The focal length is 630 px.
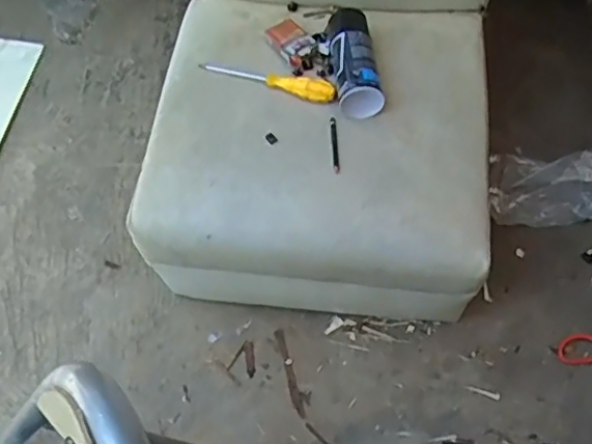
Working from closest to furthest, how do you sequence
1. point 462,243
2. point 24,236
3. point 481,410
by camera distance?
point 462,243
point 481,410
point 24,236

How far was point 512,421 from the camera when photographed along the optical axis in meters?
1.01

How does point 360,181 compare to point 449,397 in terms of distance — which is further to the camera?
point 449,397

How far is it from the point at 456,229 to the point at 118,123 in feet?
2.41

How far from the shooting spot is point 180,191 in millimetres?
884

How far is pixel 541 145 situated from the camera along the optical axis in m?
1.22

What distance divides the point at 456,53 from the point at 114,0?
2.613 ft

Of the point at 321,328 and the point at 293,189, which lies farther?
the point at 321,328

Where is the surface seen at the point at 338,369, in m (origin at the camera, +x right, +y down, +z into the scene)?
(0.071, 0.247, 1.055)

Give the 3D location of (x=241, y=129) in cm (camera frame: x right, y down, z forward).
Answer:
(-7.9, -13.4, 91.9)

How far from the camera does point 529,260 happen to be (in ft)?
3.68

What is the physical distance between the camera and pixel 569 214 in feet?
3.78

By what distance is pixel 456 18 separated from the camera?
97.5 centimetres

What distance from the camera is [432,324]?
107.6 cm

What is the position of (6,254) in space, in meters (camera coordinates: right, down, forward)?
(-0.524, 0.059, 1.171)

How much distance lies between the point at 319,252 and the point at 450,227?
18.0 cm

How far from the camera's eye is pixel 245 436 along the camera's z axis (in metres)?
1.02

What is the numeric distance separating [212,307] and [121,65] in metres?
0.56

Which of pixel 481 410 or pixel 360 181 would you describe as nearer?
pixel 360 181

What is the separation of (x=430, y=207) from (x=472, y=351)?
34.4cm

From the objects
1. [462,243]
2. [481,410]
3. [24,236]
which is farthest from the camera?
[24,236]

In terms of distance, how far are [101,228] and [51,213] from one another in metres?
0.11

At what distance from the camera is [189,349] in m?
1.09
